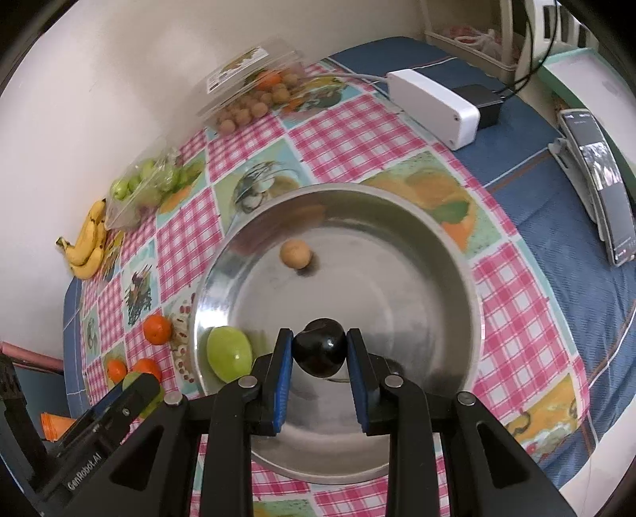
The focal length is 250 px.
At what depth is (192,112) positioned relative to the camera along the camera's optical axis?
337 millimetres

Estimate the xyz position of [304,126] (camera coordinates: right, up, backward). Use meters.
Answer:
(-0.015, 0.182, -0.264)

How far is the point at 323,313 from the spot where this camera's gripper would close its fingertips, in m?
0.065

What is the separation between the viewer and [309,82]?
0.996ft

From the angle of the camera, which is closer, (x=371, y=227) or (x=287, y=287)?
(x=371, y=227)

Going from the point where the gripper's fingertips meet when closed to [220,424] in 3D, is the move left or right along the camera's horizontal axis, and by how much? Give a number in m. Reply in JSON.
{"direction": "left", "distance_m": 0.027}

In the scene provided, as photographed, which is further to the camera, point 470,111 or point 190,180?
point 190,180

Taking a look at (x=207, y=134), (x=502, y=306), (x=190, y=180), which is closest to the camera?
(x=502, y=306)

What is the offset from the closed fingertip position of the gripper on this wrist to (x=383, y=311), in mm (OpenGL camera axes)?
(49, 8, -48)

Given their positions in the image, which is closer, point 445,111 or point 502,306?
point 502,306

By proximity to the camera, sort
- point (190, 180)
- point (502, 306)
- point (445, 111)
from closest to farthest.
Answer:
point (502, 306)
point (445, 111)
point (190, 180)

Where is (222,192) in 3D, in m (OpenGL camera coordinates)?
(-0.119, 0.102, -0.279)

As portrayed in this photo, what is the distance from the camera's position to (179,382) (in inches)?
8.84

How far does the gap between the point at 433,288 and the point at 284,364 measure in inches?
4.82

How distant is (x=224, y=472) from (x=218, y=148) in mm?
396

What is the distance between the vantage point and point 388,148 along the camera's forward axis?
0.217 meters

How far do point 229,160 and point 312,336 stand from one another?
0.930 feet

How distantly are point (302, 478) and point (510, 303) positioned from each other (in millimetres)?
200

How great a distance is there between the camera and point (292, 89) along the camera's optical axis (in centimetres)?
29.7

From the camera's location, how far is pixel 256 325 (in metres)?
0.210

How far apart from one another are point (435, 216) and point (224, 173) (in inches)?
10.23

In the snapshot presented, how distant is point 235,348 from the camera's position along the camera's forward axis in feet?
0.591

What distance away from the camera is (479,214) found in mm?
168

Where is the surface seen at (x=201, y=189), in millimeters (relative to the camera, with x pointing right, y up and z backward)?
(-160, 116, -296)

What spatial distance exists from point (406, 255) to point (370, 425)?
0.457ft

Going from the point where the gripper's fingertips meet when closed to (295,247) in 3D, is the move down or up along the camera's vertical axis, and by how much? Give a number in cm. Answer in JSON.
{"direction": "up", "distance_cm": 5.7}

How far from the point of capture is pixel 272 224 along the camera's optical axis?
0.211 metres
